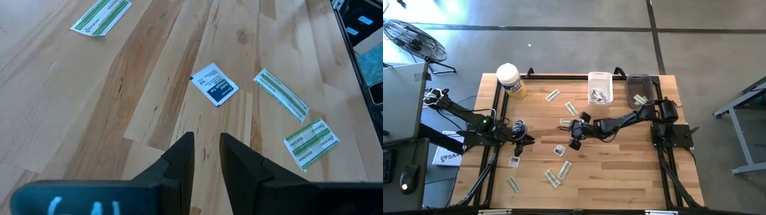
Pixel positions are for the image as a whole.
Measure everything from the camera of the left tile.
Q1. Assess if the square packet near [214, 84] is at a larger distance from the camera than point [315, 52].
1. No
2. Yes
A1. 1.

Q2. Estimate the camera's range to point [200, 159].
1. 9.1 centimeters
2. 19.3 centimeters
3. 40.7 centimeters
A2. 2.

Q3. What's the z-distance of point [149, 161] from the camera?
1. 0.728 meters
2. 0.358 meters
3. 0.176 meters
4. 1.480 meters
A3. 3.

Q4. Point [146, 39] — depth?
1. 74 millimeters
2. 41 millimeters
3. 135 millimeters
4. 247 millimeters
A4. 4.

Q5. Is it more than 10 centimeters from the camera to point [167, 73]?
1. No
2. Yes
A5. 2.

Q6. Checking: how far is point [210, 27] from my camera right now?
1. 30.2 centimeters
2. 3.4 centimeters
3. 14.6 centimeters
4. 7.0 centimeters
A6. 1.

